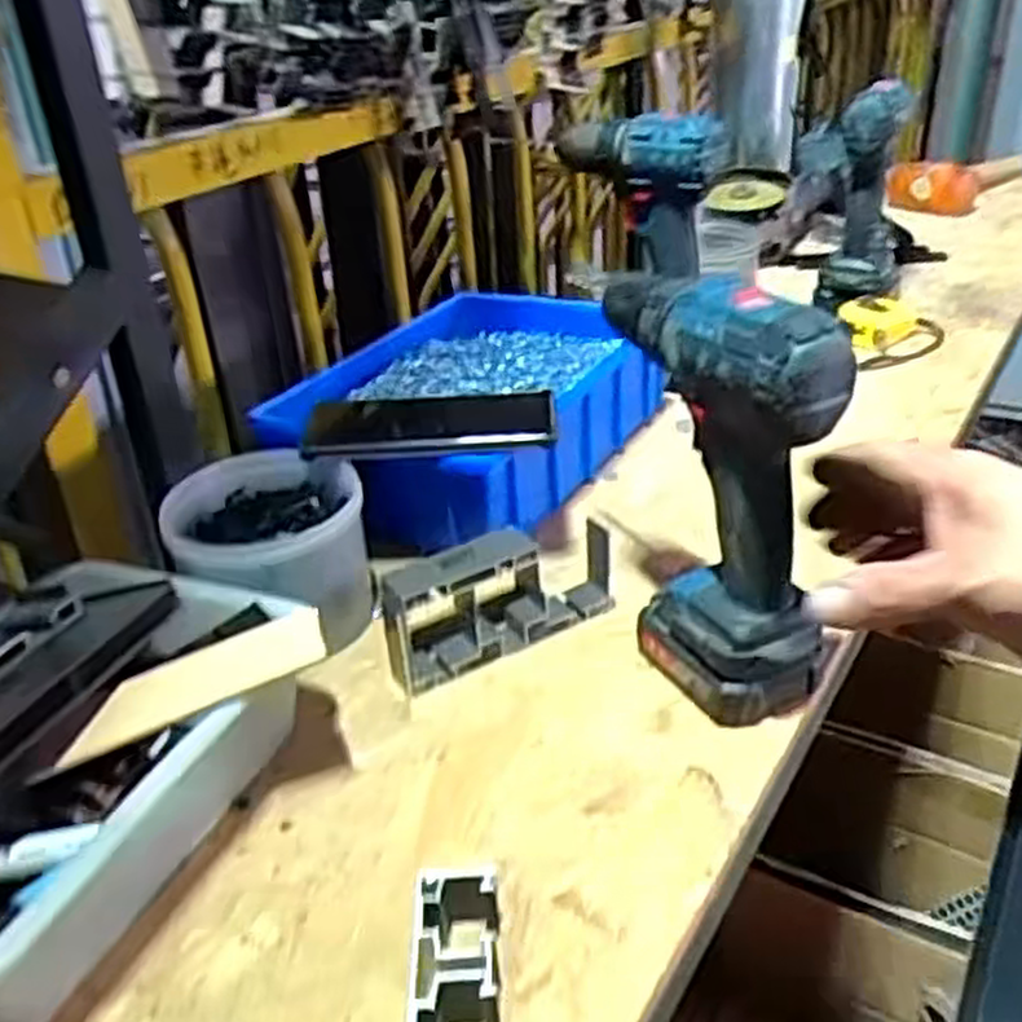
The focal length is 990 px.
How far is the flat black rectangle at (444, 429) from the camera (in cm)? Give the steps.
Endpoints: (304, 431), (555, 421)
Actual size ≈ 16.3 cm
Size in the image = √((555 - 304)² + (431 - 421)²) = 251 px
Depth = focal length · actual size / size in the image = 990 · 16.3 / 251 = 64.3 cm
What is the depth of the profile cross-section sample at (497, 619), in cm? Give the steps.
Endpoints: (386, 641), (609, 545)
Actual size ≈ 14.5 cm
Size in the image = √((609 - 386)² + (641 - 545)²) = 243 px
Depth = focal length · actual size / size in the image = 990 · 14.5 / 243 = 59.1 cm
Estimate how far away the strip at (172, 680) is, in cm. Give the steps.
Endpoints: (53, 767), (326, 648)
Actual size ≈ 14.0 cm
Size in the image = √((326 - 53)² + (767 - 648)²) = 298 px
Depth = focal length · actual size / size in the image = 990 · 14.0 / 298 = 46.5 cm
